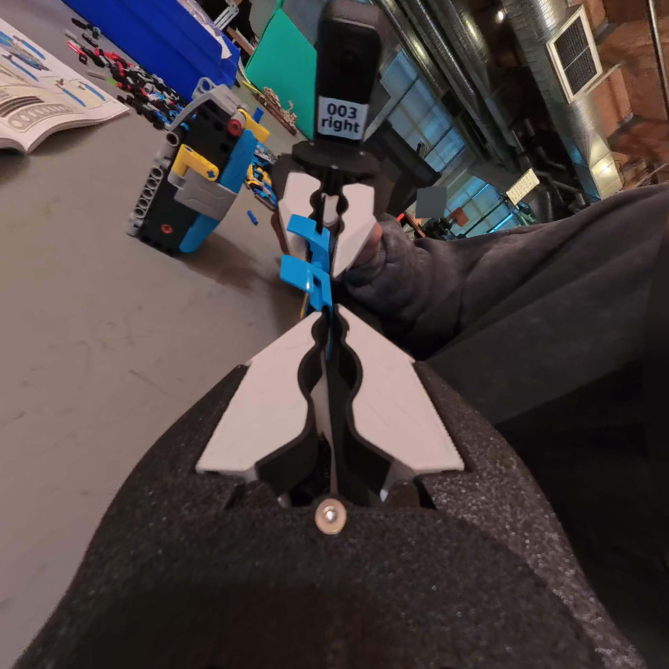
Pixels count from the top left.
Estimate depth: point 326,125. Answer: 9.2 in
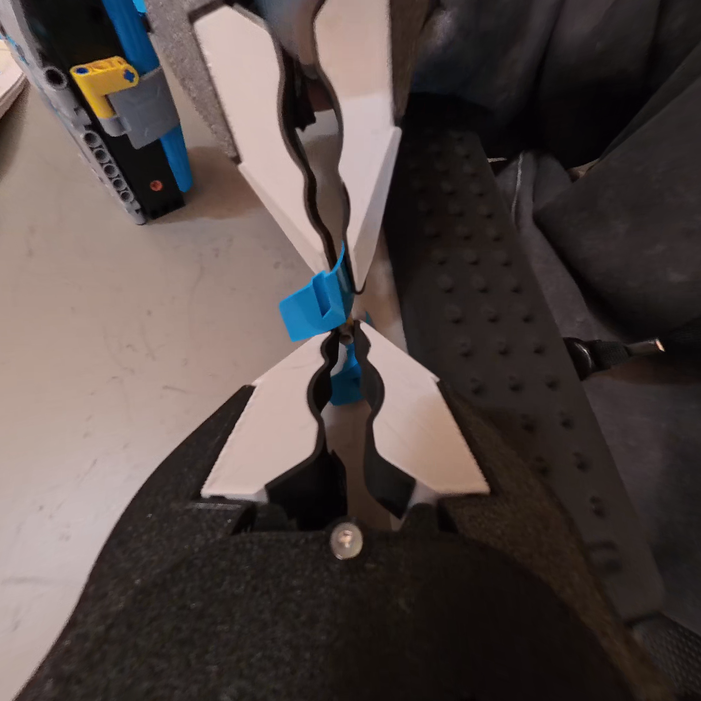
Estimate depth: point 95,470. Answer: 5.4 in
